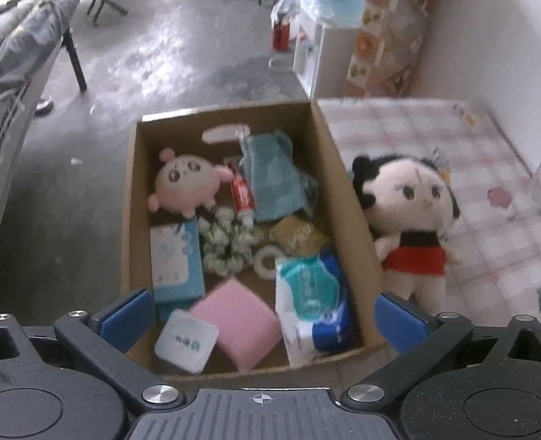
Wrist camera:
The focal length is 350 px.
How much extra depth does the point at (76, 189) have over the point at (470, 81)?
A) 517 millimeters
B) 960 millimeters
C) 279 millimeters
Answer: C
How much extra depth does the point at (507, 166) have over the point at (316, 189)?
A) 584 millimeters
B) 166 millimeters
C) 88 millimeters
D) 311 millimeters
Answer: C
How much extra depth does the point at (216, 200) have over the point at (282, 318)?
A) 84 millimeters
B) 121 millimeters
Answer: B
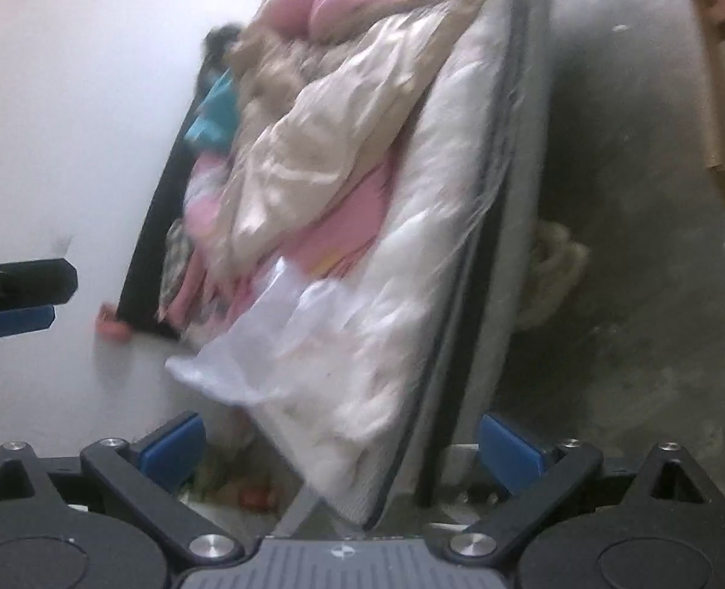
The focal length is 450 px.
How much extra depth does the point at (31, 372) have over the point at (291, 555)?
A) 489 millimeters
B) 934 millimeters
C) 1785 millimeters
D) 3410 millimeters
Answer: C
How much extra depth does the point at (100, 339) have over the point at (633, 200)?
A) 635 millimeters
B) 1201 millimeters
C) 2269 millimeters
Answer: B
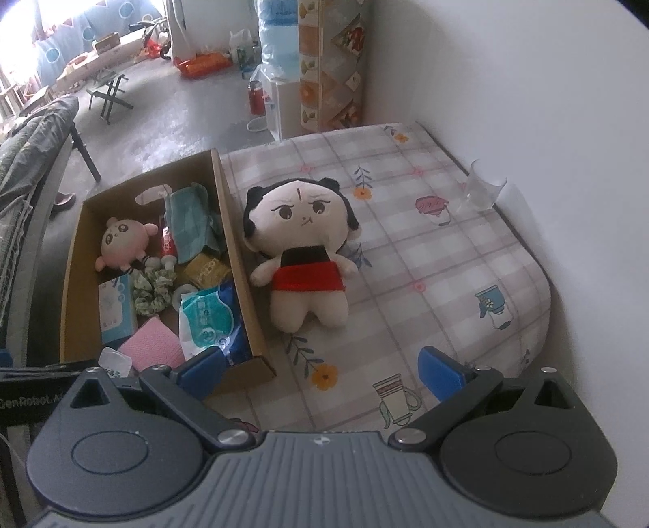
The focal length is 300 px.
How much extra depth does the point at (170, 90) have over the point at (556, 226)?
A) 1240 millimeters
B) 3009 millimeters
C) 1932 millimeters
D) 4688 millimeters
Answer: A
